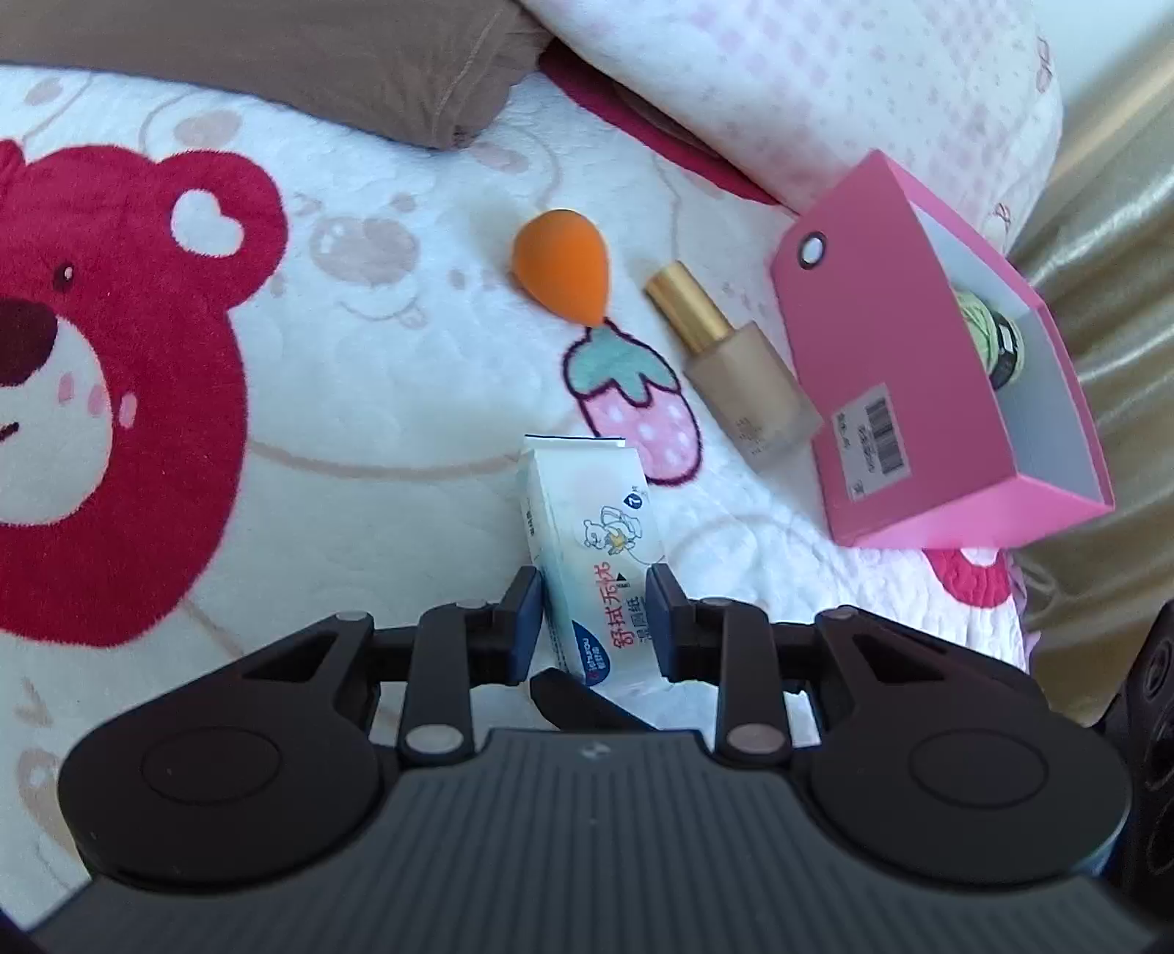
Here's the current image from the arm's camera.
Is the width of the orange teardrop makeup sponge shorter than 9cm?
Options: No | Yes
Yes
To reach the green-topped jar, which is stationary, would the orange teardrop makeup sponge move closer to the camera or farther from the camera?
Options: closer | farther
farther
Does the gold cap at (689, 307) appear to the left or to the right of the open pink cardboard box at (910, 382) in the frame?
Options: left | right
left
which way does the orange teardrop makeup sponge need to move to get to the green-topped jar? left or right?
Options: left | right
right
